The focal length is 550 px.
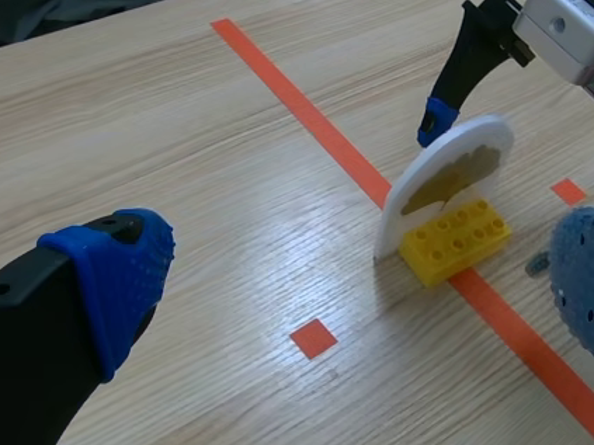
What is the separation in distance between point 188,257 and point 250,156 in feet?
0.319

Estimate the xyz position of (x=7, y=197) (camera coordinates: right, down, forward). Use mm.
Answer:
(-200, -18, 388)

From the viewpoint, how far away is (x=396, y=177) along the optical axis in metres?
0.396

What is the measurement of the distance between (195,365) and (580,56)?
0.797 feet

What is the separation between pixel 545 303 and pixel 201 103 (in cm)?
29.7

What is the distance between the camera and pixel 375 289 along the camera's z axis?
13.27 inches

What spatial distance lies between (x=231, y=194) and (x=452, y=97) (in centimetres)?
16.2

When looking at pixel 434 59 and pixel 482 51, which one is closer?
pixel 482 51

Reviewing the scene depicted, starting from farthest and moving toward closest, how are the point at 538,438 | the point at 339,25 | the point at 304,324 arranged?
1. the point at 339,25
2. the point at 304,324
3. the point at 538,438

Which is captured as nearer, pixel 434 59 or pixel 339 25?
pixel 434 59

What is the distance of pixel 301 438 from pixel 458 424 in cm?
8.2

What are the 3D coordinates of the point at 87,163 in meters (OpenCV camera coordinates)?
(-0.153, -0.043, 0.408)

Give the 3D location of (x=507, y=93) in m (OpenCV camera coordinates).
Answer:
(0.178, -0.110, 0.457)

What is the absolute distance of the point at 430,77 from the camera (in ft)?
1.541

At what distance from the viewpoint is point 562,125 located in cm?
43.1

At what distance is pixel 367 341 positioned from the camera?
0.315 m

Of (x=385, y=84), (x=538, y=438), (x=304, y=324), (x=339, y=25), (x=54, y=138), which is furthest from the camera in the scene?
(x=339, y=25)

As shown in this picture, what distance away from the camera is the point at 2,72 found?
0.478m

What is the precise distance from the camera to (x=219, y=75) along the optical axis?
473 millimetres

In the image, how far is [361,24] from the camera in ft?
1.713

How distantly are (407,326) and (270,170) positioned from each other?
5.97 inches

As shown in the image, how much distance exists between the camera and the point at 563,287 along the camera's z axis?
0.110 m
